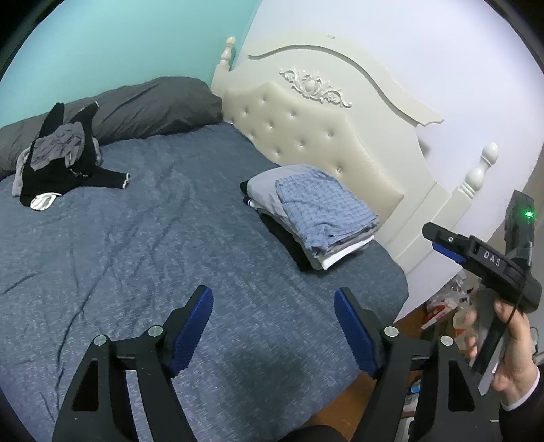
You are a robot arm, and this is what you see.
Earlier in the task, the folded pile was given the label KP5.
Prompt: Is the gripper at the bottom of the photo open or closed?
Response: It is open.

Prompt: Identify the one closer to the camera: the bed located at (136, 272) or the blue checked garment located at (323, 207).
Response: The bed

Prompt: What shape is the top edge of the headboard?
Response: The top edge of the headboard is curved.

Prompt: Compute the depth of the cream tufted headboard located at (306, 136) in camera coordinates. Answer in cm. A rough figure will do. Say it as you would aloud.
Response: Seventy-nine centimetres

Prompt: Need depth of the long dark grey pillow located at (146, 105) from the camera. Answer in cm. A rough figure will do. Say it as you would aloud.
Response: Seventy centimetres

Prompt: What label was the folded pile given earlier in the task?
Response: KP5

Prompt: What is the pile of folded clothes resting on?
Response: The pile of folded clothes is resting on the bed.

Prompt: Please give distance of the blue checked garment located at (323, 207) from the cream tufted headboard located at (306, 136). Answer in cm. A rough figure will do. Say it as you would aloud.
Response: Forty-four centimetres

